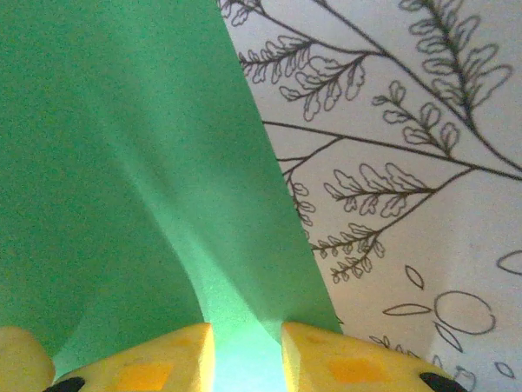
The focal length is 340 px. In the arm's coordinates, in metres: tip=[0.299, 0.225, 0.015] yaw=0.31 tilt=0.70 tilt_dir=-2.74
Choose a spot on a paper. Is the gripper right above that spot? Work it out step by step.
Paper: pixel (387, 100)
Going straight down, the gripper lands at: (250, 337)
Offset right in the image ≈ 0.024 m
Offset up in the image ≈ 0.065 m
Image right, in the arm's axes = (cos(yaw), sin(yaw)) = (cos(0.31), sin(0.31)) = (0.952, 0.305)
Image up, in the arm's axes = (-sin(yaw), cos(yaw)) = (-0.305, 0.952)
Move = offset right × image right + offset up × image up = 0.024 × (0.952, 0.305) + 0.065 × (-0.305, 0.952) = (0.003, 0.069) m
Target = tip + move = (0.299, 0.225) + (0.003, 0.069) = (0.302, 0.294) m
Distance to move = √(0.003² + 0.069²) = 0.069 m
Lined up (within 0.02 m)? 0.069 ≥ 0.02, so no
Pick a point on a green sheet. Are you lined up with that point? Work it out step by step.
Green sheet: pixel (131, 216)
Going straight down, the gripper lands at: (250, 337)
Offset right in the image ≈ -0.028 m
Offset up in the image ≈ 0.033 m
Image right, in the arm's axes = (cos(yaw), sin(yaw)) = (cos(0.31), sin(0.31)) = (0.952, 0.305)
Image up, in the arm's axes = (-sin(yaw), cos(yaw)) = (-0.305, 0.952)
Move = offset right × image right + offset up × image up = -0.028 × (0.952, 0.305) + 0.033 × (-0.305, 0.952) = (-0.037, 0.023) m
Target = tip + move = (0.299, 0.225) + (-0.037, 0.023) = (0.262, 0.248) m
Distance to move = √((-0.037)² + 0.023²) = 0.044 m
Lined up (within 0.02 m)? 0.044 ≥ 0.02, so no
